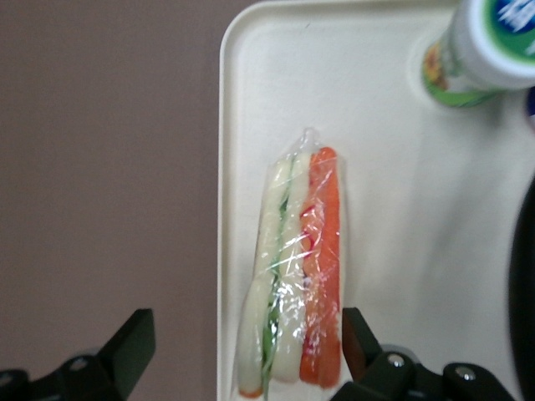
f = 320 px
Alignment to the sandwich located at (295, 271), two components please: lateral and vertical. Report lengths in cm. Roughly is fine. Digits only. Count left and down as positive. (-2, -1)
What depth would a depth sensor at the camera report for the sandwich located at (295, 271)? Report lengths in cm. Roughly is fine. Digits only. 17
